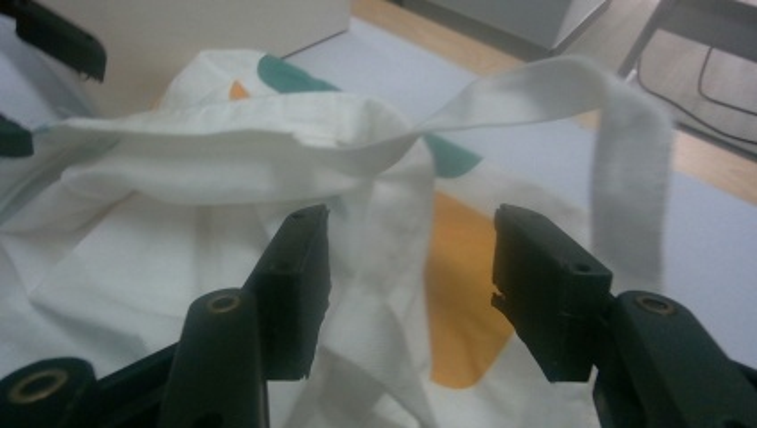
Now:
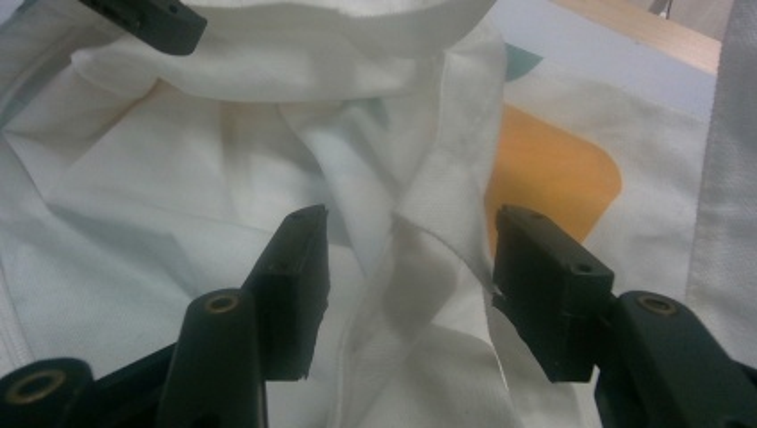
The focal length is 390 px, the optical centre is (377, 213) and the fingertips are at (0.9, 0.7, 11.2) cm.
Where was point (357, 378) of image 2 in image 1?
out of view
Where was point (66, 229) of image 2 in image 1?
[47, 325]
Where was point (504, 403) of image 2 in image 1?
out of view
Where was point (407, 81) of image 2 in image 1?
[360, 181]
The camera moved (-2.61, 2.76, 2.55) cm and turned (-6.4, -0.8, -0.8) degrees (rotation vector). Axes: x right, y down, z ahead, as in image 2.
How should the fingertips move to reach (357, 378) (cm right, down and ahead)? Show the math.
Match in image 1: out of view, so can't triangulate
Estimated depth ≈ 12.8 cm
Right of the camera = (x - centre x) * depth / focal length = (357 - 377) * 12.8 / 390 = -0.7 cm
Down from the camera = (y - centre y) * depth / focal length = (378 - 213) * 12.8 / 390 = 5.4 cm
From the fingertips = (right, down, depth) - fingertips = (-0.7, 5.4, 12.8) - (0.9, 0.7, 11.2) = (-1.6, 4.7, 1.6) cm
Would the fingertips close on that exact spot? no
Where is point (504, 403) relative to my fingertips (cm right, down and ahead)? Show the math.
Match in image 1: out of view, so can't triangulate
Estimated depth ≈ 13.2 cm
Right of the camera = (x - centre x) * depth / focal length = (504 - 377) * 13.2 / 390 = 4.3 cm
Down from the camera = (y - centre y) * depth / focal length = (403 - 213) * 13.2 / 390 = 6.4 cm
From the fingertips = (right, down, depth) - fingertips = (4.3, 6.4, 13.2) - (0.9, 0.7, 11.2) = (3.4, 5.7, 2.0) cm
Would the fingertips close on that exact spot? no
